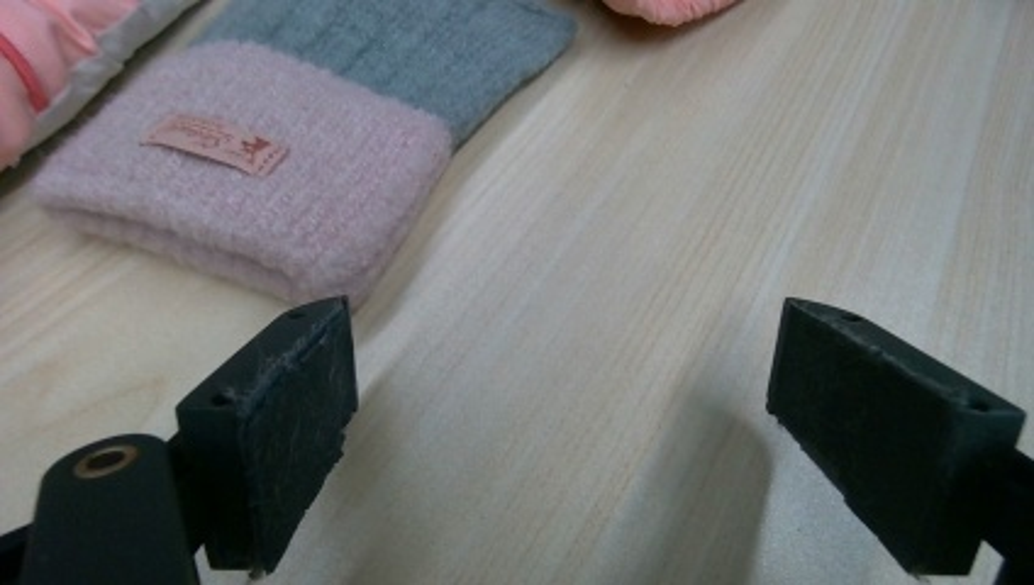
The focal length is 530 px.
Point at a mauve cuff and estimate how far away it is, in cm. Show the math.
Location: (245, 171)
Edges: (102, 115), (414, 219)
Apparent size = sqrt((414 - 102)^2 + (219 - 115)^2) = 329 px
Real size ≈ 7.4 cm
Distance from the camera = focal length * real size / apparent size = 530 * 7.4 / 329 = 11.9 cm
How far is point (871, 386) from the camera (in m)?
0.070
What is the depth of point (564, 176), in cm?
13.7
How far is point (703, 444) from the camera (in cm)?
10.3
